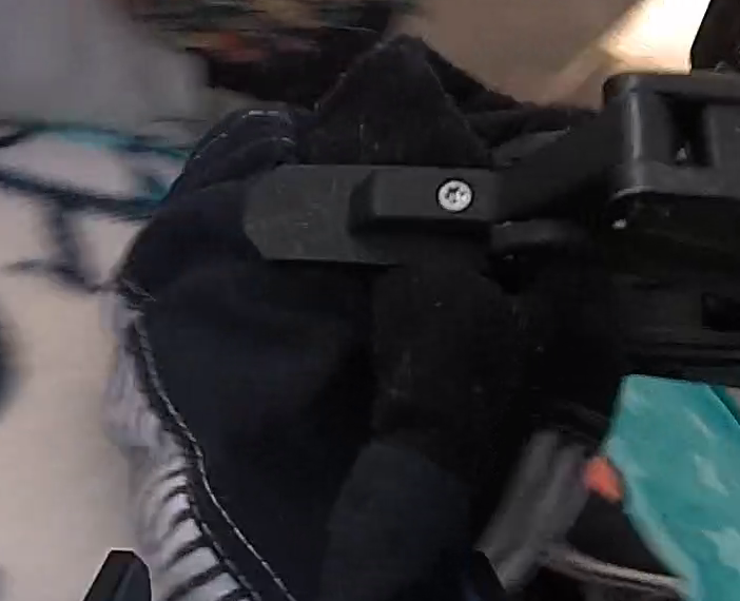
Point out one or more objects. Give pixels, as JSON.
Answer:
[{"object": "pants", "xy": [304, 362]}]

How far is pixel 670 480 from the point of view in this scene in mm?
419

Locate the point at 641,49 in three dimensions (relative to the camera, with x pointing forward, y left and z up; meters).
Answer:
(0.446, -0.211, 0.199)

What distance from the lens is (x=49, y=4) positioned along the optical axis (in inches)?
9.19

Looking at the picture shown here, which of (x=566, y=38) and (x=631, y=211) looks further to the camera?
(x=566, y=38)

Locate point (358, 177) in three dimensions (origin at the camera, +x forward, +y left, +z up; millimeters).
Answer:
(109, 2, 21)

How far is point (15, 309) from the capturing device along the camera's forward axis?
0.198 meters

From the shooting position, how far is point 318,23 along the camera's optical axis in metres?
0.285

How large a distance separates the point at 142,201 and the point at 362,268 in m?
0.208

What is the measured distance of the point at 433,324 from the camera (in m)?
0.096

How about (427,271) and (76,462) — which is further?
(76,462)

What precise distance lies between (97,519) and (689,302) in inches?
6.29

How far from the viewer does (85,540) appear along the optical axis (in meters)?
0.152

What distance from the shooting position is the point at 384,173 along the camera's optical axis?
0.101 metres

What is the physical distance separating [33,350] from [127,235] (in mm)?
83

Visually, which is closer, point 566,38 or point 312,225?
point 312,225

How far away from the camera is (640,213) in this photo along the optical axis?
7.0 centimetres

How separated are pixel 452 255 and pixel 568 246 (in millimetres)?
20
